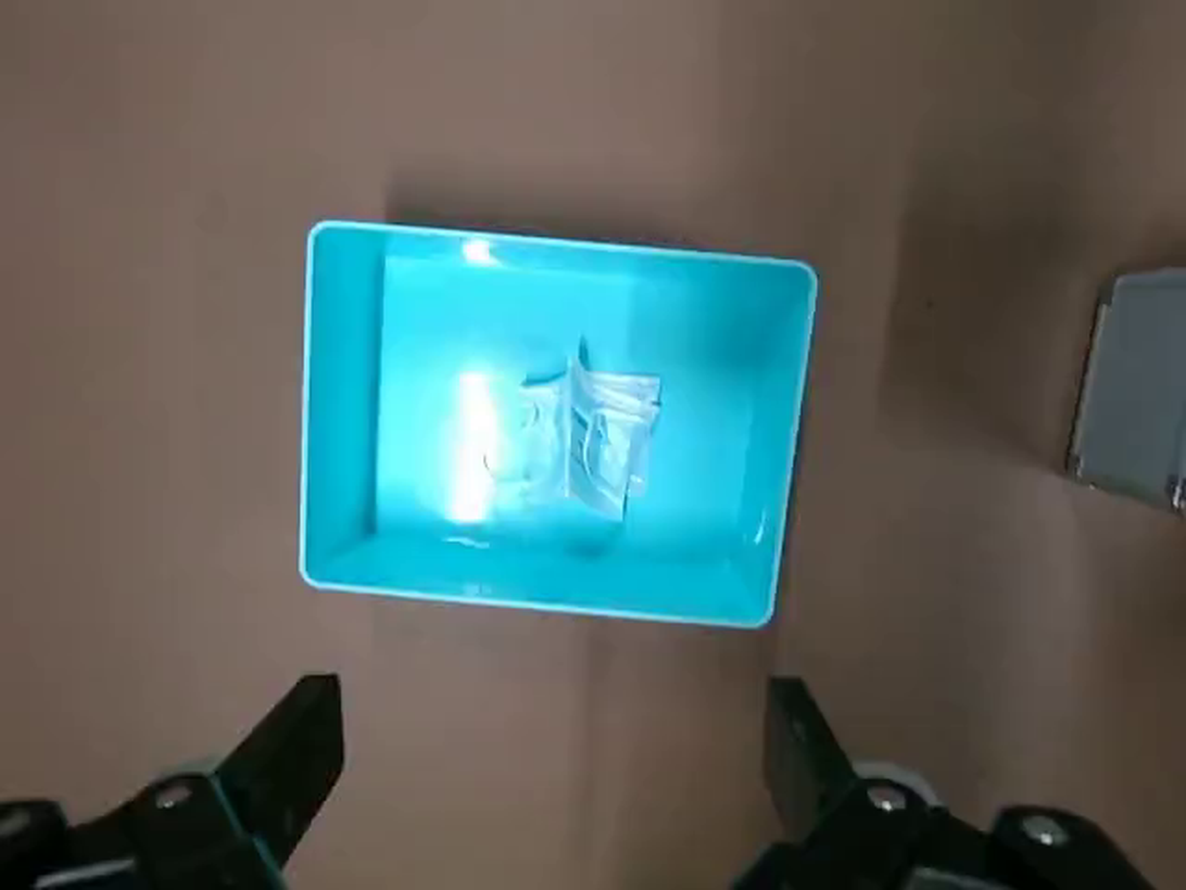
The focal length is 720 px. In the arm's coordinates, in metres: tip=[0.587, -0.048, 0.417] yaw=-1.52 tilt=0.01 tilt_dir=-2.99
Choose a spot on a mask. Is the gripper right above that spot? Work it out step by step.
Mask: at (573, 434)
Where the gripper would land: (594, 447)
Offset right in the picture: about -0.015 m
Offset up in the picture: about 0.011 m
Picture right, in the arm's axes = (cos(yaw), sin(yaw)) = (cos(-1.52), sin(-1.52)) = (0.051, -0.999)
Picture up, in the arm's axes = (-sin(yaw), cos(yaw)) = (0.999, 0.051)
Move = offset right * picture right + offset up * picture up = -0.015 * (0.051, -0.999) + 0.011 * (0.999, 0.051) = (0.010, 0.016) m
Target = tip + move = (0.587, -0.048) + (0.010, 0.016) = (0.597, -0.032) m
Length of the move = sqrt(0.010^2 + 0.016^2) = 0.019 m
Lined up (within 0.02 m)? 0.019 < 0.02, so yes
